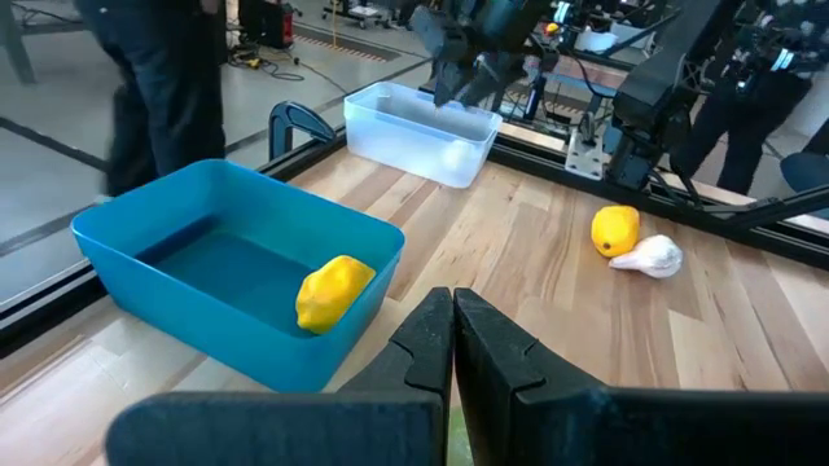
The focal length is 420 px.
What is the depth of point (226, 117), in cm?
265.2
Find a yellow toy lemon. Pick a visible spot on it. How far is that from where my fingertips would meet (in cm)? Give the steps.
Where the fingertips would meet: pixel (456, 309), depth ≈ 11.0 cm
Yellow toy lemon: pixel (334, 284), depth ≈ 28.0 cm
Forward = object depth - fingertip depth = 28.0 - 11.0 = 17.0 cm
Right of the fingertips ≈ -6.5 cm
Down from the fingertips ≈ 1.3 cm
Total distance = sqrt(forward^2 + right^2 + down^2) = sqrt(17.0^2 + (-6.5)^2 + 1.3^2) = 18.2 cm
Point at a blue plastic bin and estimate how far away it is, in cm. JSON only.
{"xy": [205, 245], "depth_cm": 35.2}
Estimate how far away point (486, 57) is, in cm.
43.7
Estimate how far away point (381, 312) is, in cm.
33.0
